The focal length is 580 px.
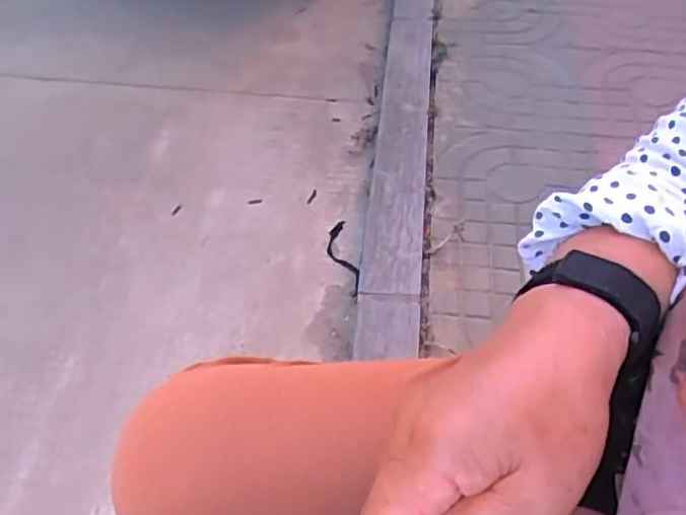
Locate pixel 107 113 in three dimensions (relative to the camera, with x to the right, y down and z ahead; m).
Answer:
(-0.605, -0.371, 1.484)

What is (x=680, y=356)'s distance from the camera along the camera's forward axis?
240 mm

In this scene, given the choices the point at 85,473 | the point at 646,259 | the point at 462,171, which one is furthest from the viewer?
the point at 462,171

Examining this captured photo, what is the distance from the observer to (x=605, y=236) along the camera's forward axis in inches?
11.06

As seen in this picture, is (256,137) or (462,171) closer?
(462,171)

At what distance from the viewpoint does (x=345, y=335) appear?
1058 millimetres

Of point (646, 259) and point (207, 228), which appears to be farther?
point (207, 228)

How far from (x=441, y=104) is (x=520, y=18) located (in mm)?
475

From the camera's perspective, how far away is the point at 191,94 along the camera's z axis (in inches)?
57.36

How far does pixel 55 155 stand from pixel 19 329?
1.836ft

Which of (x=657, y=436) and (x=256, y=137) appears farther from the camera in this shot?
(x=256, y=137)

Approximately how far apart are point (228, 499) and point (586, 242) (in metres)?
0.253

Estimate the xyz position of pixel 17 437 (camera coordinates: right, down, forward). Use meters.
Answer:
(-0.521, 0.289, 0.928)

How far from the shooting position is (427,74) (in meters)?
1.357

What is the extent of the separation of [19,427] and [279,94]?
0.967 meters

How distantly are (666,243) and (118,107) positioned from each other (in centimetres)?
146.3

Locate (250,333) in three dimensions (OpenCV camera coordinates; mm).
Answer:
(-171, 139, 1067)

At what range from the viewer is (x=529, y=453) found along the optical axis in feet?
0.720

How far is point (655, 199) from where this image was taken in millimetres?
273

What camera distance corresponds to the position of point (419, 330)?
907 mm

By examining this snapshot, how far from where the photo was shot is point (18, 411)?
957 millimetres

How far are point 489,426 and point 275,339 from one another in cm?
85.1

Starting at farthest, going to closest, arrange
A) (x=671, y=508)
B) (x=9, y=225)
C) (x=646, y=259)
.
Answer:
(x=9, y=225), (x=646, y=259), (x=671, y=508)
